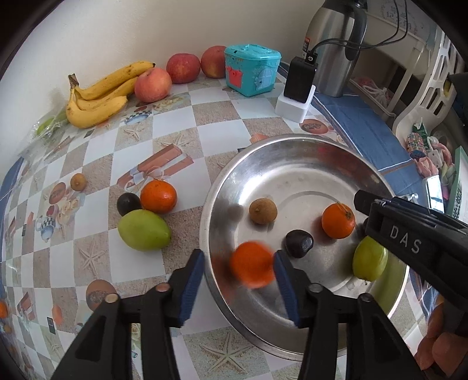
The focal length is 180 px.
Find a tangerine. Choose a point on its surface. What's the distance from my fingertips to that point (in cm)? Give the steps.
Where the fingertips would meet: pixel (236, 252), depth ~ 13.1 cm
Tangerine: pixel (253, 264), depth ~ 12.3 cm
Ahead = object depth - fingertip depth = 12.3 - 13.1 = -0.8 cm
Right of the fingertips ~ 1.2 cm
Down from the fingertips ~ 0.7 cm
Distance = sqrt(ahead**2 + right**2 + down**2) = sqrt((-0.8)**2 + 1.2**2 + 0.7**2) = 1.6 cm
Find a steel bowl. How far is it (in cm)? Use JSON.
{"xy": [292, 164], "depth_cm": 20.3}
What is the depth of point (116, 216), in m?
0.17
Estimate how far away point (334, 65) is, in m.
0.25
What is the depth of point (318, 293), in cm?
7.2
